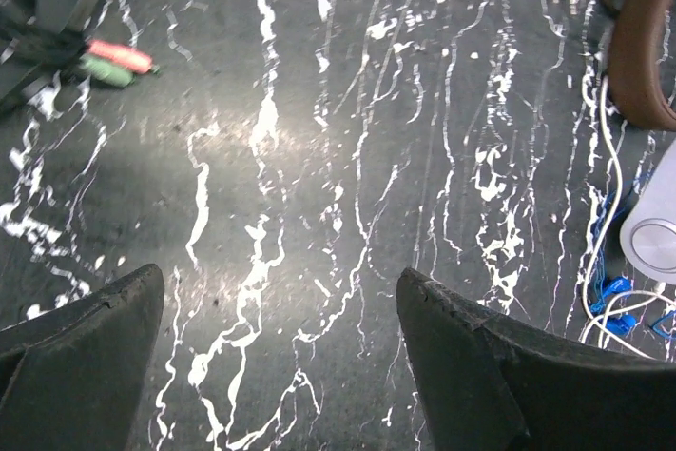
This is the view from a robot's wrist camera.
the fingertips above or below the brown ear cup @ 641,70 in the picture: Below.
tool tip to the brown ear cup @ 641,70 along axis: 21.9 centimeters.
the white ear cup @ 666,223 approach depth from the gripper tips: 13.7 centimeters.
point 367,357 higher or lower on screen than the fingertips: Lower.
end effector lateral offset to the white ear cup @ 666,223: 32.0 centimeters right.
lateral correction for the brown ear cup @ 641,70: Right.
